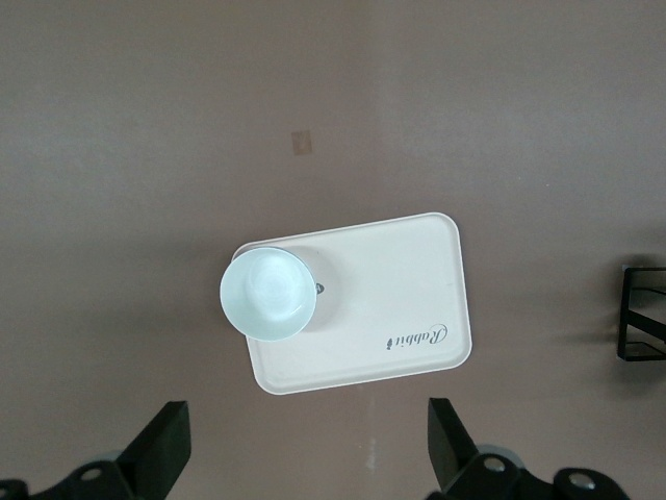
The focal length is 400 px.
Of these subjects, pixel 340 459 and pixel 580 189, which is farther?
pixel 340 459

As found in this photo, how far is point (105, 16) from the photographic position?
1.627 feet

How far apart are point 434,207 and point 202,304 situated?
0.342 meters

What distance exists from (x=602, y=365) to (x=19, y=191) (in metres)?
0.837

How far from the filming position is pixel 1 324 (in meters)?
0.565

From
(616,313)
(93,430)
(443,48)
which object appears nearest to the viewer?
(443,48)

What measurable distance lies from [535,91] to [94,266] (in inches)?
24.67

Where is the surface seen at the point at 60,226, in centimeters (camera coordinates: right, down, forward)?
(-37.3, -3.8, 54.1)

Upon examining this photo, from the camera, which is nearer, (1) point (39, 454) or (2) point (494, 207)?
(2) point (494, 207)

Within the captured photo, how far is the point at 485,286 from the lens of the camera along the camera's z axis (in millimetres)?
550

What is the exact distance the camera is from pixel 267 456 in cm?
59.6

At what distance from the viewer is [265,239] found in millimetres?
541

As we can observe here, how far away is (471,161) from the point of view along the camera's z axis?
0.522 meters

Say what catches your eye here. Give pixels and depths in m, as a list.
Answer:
- cream tray [394,302]: 0.552 m
- rack [644,313]: 0.552 m

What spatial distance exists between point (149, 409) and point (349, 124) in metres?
0.493

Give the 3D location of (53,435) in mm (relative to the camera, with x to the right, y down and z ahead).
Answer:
(-420, 269, 594)

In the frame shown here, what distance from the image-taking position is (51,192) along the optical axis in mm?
533

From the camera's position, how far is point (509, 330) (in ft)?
1.838
